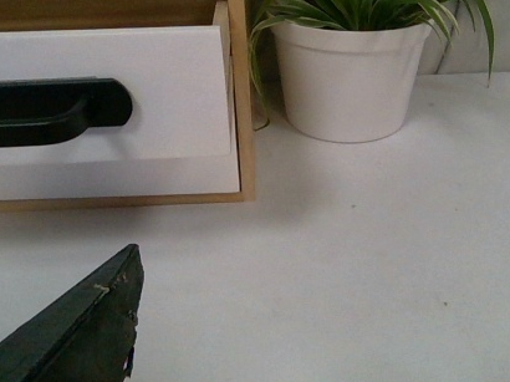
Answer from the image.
Q: Left of the end effector or right of it, where's the white pot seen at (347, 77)?
A: Confirmed: right.
Q: What forward advance puts the fingertips level with the white pot?
A: 37 centimeters more.
